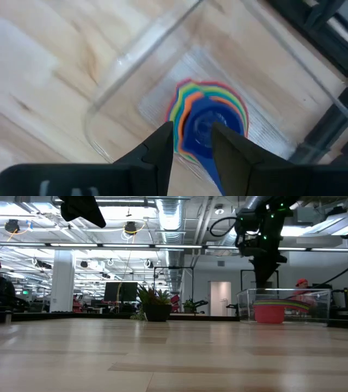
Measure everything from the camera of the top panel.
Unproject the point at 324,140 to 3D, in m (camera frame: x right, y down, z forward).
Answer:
(0.205, 0.057, 0.240)

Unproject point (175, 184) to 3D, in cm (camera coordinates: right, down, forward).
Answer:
(-0.1, 11.6, 23.9)

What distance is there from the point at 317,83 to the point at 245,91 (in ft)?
0.341

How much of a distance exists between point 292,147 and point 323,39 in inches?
5.85

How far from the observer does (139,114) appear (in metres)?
0.229

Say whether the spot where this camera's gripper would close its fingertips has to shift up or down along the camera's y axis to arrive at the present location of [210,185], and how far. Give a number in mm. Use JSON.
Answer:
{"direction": "down", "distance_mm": 100}

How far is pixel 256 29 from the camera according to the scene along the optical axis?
232 millimetres

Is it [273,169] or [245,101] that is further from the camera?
[245,101]

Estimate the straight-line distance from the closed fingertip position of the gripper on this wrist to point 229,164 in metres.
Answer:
0.035

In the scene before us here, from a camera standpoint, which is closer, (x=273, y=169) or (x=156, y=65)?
(x=273, y=169)

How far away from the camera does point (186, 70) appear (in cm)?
22.9

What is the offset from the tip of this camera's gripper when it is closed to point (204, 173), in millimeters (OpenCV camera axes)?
(29, 84, 131)

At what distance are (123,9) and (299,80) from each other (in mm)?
252

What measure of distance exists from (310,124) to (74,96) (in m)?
0.322

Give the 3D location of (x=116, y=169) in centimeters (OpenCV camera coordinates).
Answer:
(-1.2, 1.4, 3.4)

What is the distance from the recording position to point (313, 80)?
0.791ft

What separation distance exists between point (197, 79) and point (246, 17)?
0.341ft

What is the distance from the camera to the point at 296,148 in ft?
0.808

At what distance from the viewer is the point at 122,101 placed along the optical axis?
0.745 feet

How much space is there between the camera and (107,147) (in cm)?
23.0

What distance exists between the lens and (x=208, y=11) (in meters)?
0.226

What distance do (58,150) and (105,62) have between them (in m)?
0.128

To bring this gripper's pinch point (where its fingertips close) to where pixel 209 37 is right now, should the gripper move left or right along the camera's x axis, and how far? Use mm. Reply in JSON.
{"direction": "right", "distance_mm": 33}

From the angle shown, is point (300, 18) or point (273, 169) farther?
point (300, 18)

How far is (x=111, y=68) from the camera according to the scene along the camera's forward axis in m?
0.224
